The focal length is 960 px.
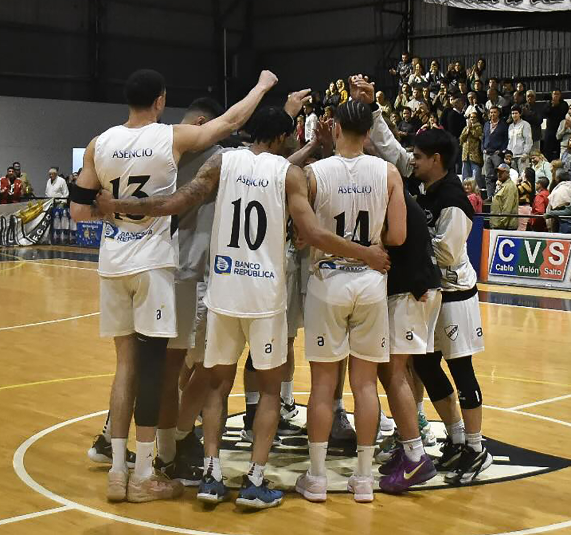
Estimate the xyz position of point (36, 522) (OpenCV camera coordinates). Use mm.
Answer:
(-1305, 1337, 5047)

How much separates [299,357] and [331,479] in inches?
159

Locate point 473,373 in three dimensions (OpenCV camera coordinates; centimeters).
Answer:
(121, 68, 619)

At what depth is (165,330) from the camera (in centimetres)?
546

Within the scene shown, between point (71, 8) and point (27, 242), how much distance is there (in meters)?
9.38

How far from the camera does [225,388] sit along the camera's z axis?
18.1 feet

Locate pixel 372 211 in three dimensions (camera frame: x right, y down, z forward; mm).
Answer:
(497, -322, 5496)

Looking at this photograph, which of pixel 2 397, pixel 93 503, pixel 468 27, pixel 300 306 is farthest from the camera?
pixel 468 27

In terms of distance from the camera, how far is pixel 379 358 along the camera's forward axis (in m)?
5.54

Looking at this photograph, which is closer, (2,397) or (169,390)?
(169,390)

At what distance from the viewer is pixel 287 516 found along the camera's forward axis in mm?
5184

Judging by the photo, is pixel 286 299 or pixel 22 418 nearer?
pixel 286 299

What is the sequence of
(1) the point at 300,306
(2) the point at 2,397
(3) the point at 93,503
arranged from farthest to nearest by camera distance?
(2) the point at 2,397, (1) the point at 300,306, (3) the point at 93,503

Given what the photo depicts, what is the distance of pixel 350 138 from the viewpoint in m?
5.51

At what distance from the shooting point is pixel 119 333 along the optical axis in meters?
5.57

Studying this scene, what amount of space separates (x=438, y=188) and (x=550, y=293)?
9638 millimetres

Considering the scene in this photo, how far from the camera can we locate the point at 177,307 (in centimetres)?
581

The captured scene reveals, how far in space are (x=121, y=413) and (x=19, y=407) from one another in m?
2.44

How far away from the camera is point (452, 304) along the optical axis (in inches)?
240

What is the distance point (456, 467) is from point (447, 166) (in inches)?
74.0

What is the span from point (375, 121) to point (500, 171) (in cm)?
1201

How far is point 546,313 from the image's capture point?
42.8ft
